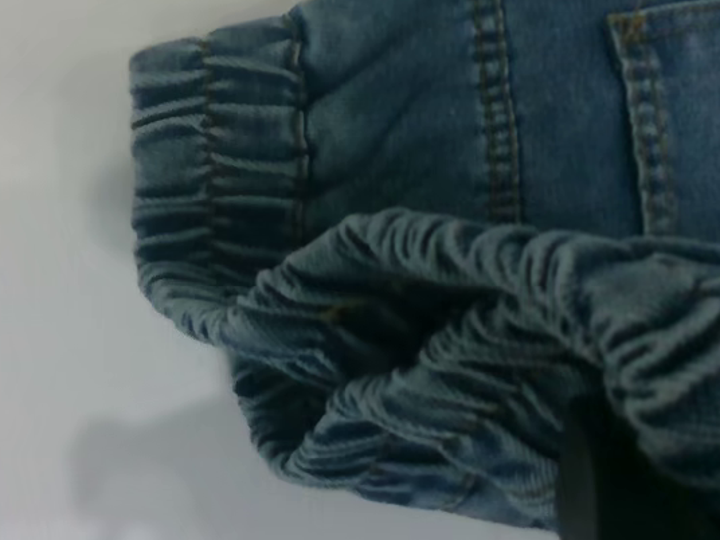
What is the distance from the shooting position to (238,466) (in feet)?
0.702

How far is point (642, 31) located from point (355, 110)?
0.293 ft

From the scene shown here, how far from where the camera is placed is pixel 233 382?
20.7 centimetres

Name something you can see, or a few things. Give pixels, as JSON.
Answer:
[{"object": "waistband", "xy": [478, 345]}]

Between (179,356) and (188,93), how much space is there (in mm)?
68

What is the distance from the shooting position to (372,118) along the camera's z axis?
222 millimetres

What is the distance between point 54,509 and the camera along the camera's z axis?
20.7 centimetres

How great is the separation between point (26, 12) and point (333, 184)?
0.297ft

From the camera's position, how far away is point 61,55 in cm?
21.5

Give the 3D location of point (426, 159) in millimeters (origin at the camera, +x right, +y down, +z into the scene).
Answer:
(18, -30, 225)

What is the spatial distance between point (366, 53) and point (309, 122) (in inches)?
0.97

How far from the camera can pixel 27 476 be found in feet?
0.677

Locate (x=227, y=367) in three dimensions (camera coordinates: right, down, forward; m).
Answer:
(-0.035, 0.026, 0.216)

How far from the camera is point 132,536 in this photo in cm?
21.0

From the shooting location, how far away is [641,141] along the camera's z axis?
0.239 meters
